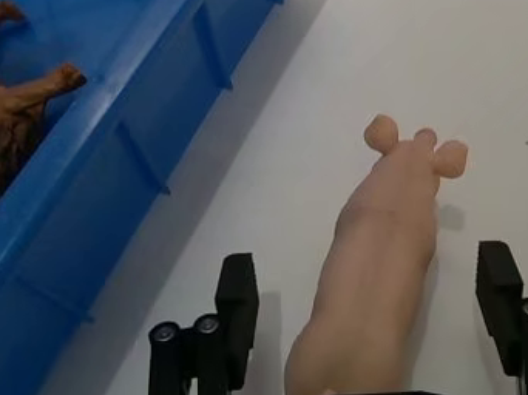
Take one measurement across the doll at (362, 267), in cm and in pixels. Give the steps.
True span ≈ 2.6 cm
Opposite edges: (327, 257), (425, 285)
Span in the image = √((425 − 327)² + (285 − 257)²) = 102 px
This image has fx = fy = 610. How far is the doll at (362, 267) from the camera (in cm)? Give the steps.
Depth = focal length × true span / span in the image = 610 × 2.6 / 102 = 15.5 cm
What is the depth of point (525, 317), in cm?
14.8
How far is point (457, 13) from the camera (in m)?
0.264
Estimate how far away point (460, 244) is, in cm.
21.1
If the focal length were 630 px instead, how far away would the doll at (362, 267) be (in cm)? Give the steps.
Depth = focal length × true span / span in the image = 630 × 2.6 / 102 = 16.1 cm
